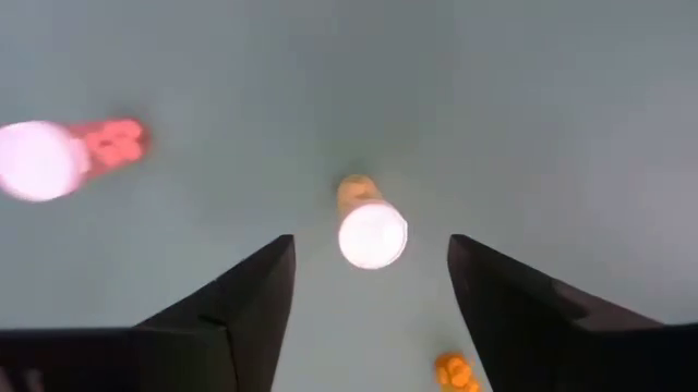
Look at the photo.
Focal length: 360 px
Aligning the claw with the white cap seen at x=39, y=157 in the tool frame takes 0.114 metres left and 0.026 metres up.
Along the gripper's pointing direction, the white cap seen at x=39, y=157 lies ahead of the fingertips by 0.020 metres.
